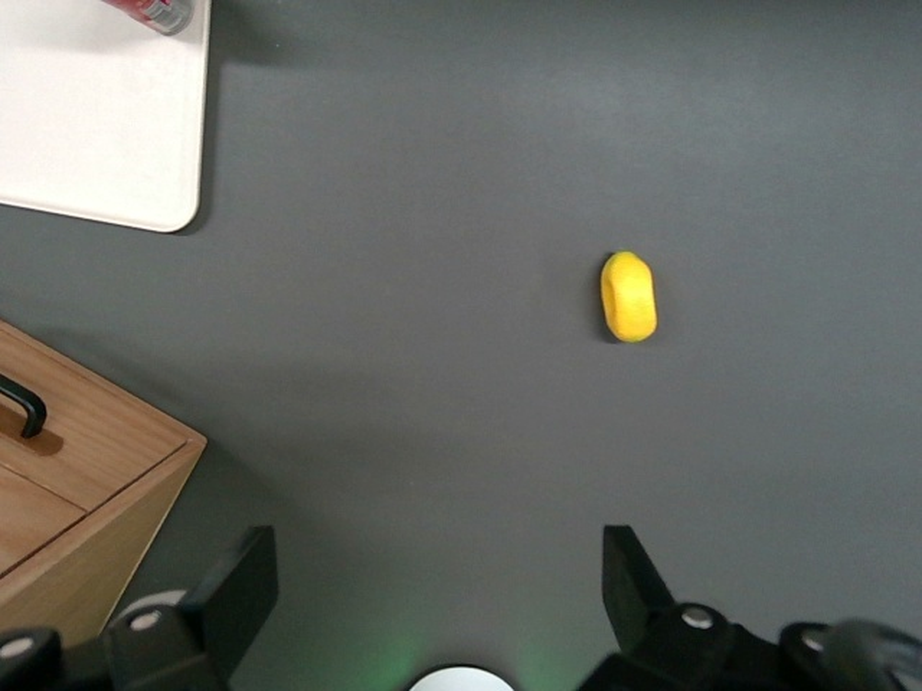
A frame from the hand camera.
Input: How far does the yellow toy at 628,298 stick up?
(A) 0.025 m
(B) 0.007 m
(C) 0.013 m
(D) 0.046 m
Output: D
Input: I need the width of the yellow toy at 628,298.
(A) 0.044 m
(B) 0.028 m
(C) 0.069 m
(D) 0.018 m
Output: A
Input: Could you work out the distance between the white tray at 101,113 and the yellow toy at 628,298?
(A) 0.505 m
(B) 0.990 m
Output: A
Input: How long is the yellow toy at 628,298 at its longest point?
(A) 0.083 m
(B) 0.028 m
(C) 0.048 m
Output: A
